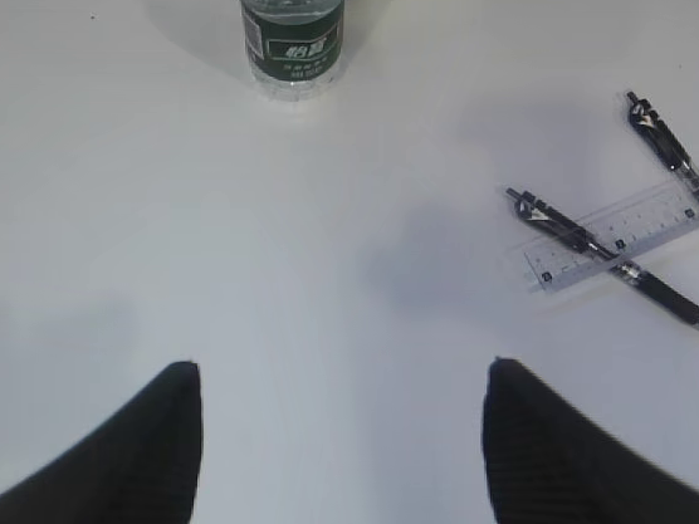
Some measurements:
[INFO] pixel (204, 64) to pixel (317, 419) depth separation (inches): 2
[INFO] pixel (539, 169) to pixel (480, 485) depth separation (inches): 2
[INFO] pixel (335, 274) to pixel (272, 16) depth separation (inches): 2
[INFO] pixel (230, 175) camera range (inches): 15
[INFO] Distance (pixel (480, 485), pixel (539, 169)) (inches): 8
